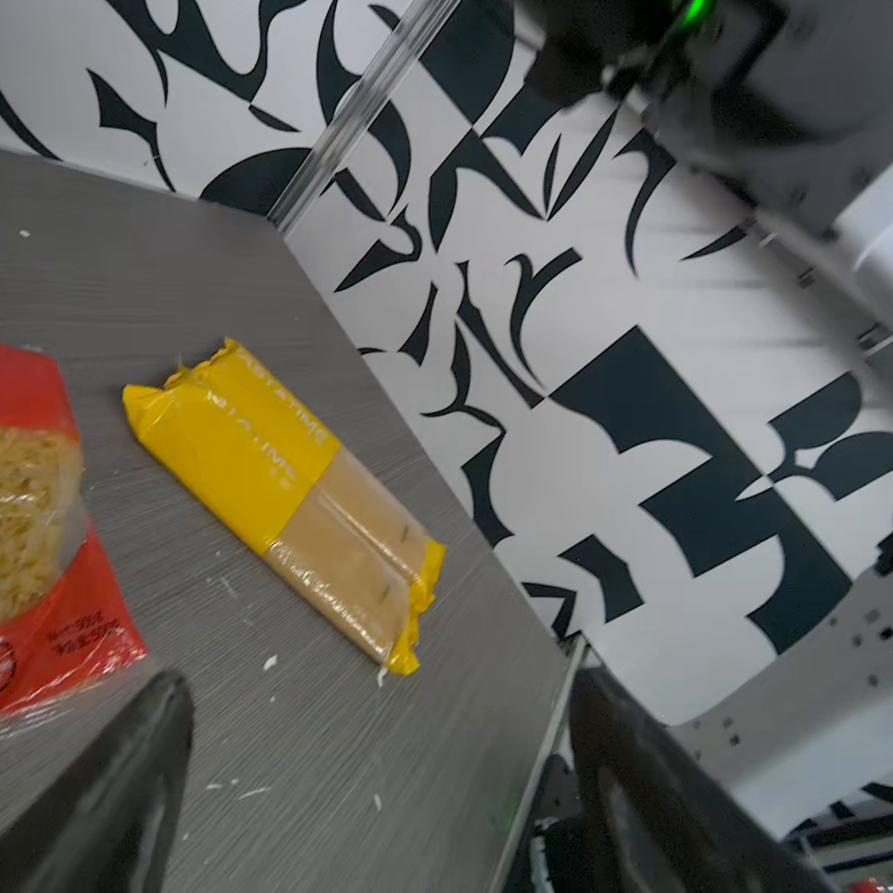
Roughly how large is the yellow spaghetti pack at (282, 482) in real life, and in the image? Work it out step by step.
Actual span: about 29.3 cm
Opposite edges: (173, 375), (418, 616)
Span in the image = sqrt((418 - 173)^2 + (616 - 375)^2) = 344 px
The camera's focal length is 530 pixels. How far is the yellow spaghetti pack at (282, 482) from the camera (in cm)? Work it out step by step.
Depth = focal length * actual span / span in the image = 530 * 29.3 / 344 = 45.1 cm
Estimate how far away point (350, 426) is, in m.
0.631
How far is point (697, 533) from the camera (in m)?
0.630
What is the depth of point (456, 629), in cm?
54.0
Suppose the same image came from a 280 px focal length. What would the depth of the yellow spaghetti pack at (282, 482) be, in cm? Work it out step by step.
Depth = focal length * actual span / span in the image = 280 * 29.3 / 344 = 23.8 cm
